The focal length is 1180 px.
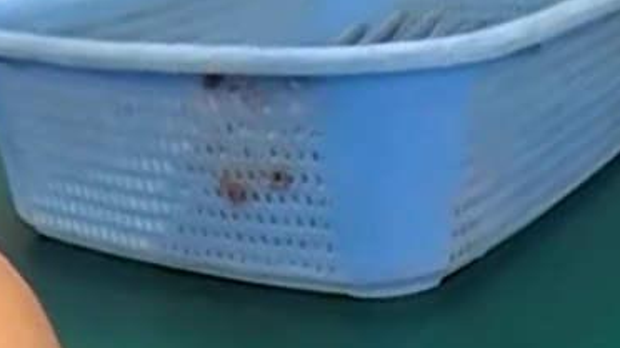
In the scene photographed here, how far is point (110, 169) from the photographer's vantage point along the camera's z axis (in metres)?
0.410

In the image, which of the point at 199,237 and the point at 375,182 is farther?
the point at 199,237

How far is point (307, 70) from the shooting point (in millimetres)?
349

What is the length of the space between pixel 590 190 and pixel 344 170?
0.306m

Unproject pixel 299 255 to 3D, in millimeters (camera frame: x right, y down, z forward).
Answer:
(-4, 27, 389)

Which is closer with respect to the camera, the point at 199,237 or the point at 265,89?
the point at 265,89

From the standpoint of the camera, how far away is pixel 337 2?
622mm

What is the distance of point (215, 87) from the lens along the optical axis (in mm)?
368

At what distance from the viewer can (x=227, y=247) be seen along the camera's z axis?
401 mm

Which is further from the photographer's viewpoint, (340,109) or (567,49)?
(567,49)

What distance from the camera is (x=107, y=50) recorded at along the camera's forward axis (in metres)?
0.385

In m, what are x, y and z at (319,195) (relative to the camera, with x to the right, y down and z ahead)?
(0.003, 0.007, 0.372)

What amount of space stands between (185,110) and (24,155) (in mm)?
87

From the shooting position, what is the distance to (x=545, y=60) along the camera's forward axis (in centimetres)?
39.0

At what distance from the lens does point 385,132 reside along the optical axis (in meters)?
0.354

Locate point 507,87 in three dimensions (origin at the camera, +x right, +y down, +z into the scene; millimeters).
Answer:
(64, -28, 384)

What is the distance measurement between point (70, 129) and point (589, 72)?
188mm

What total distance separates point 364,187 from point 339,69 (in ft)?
0.134

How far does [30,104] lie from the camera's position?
41.7 cm

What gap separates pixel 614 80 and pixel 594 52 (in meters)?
0.041

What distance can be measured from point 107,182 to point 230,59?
8.1 cm
